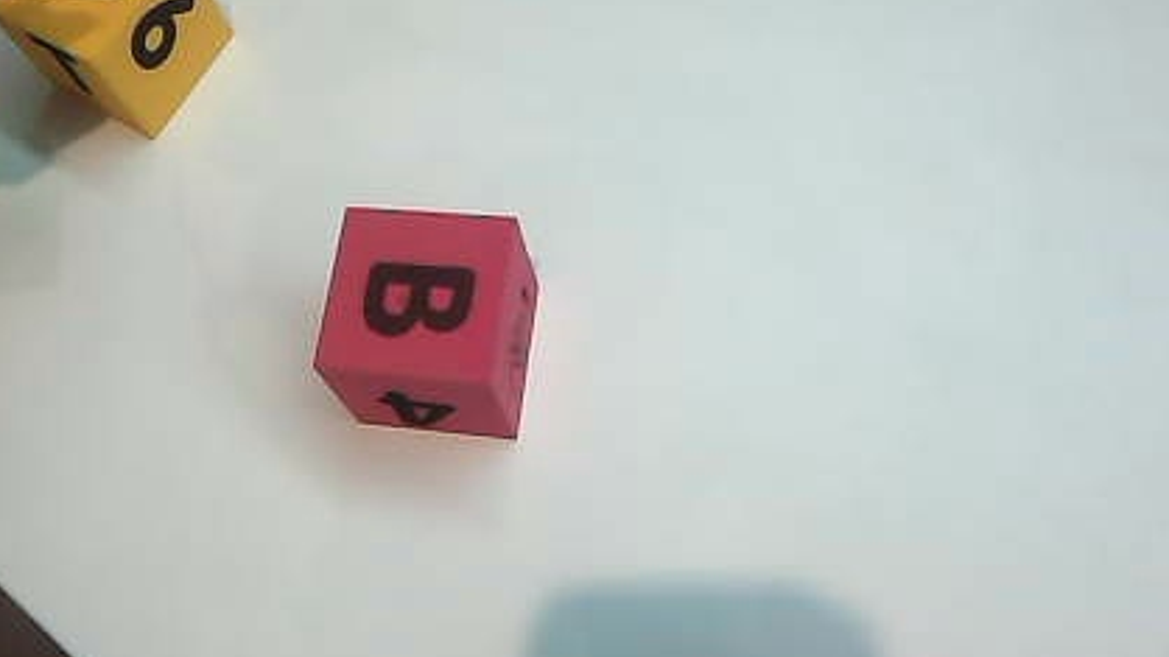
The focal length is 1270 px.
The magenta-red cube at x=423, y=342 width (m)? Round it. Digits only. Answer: 0.06
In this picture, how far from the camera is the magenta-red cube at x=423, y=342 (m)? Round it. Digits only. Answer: 0.35
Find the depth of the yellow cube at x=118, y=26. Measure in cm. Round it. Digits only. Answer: 41
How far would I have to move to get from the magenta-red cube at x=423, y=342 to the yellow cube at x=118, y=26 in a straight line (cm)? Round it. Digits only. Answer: 15
